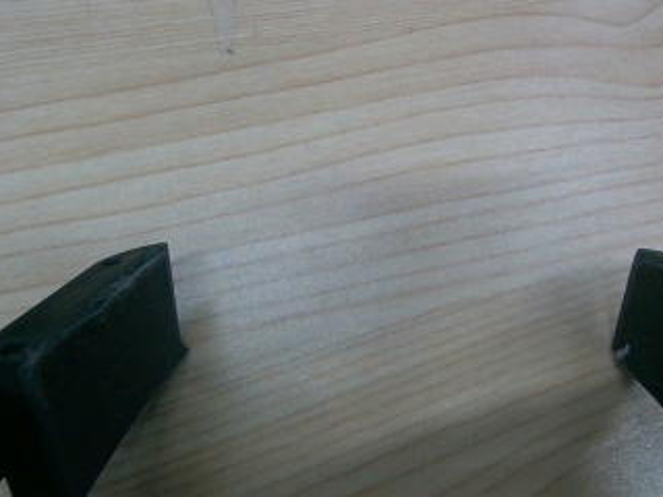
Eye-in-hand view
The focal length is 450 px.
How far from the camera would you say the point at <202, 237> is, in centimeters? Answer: 13.5 centimeters
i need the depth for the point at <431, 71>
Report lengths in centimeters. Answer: 16.0 centimeters
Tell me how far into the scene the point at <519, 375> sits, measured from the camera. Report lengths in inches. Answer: 4.7 inches
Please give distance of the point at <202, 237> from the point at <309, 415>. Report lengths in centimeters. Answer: 6.0 centimeters
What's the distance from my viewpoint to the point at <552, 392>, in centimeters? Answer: 11.7 centimeters
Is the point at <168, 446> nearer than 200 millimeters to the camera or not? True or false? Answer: true
